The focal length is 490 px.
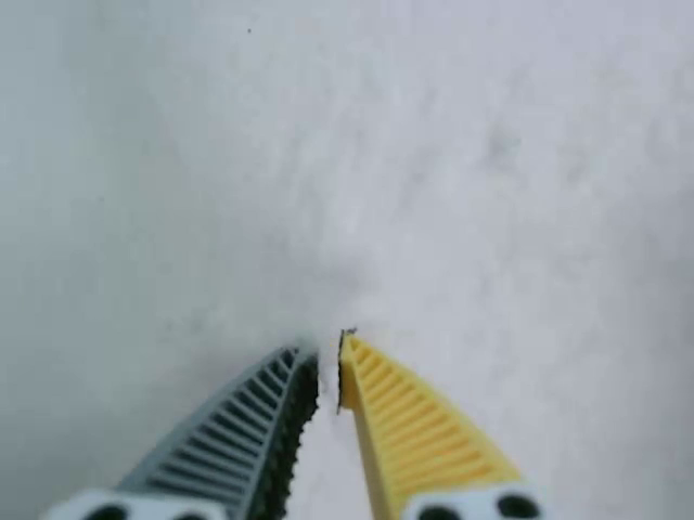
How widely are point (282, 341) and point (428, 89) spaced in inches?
3.77

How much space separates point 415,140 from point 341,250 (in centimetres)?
4.4

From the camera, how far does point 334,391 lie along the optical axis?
154 mm

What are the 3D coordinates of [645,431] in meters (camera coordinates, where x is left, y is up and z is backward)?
(-0.089, -0.051, -0.147)

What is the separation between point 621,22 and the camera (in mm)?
160

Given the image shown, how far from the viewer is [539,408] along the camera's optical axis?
0.15m

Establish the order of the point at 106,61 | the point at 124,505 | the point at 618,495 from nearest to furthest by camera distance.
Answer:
the point at 124,505, the point at 618,495, the point at 106,61

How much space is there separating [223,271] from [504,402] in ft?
0.32

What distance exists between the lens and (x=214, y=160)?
16.5cm

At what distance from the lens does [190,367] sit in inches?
6.24

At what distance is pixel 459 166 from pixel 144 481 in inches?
4.89

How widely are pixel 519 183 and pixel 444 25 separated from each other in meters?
0.06

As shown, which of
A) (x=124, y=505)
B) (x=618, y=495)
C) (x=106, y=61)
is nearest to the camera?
(x=124, y=505)

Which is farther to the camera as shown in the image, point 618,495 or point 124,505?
point 618,495

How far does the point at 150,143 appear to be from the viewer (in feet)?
0.55

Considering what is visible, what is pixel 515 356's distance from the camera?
15.2cm

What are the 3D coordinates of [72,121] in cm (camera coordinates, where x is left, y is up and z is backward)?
(9.5, 4.8, -17.0)

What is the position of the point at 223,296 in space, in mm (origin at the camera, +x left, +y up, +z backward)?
(41, -12, -160)

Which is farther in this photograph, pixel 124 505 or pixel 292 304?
pixel 292 304

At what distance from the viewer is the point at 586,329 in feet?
0.49

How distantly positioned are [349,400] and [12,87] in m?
0.16

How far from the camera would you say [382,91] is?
0.536 feet

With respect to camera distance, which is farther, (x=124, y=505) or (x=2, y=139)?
(x=2, y=139)
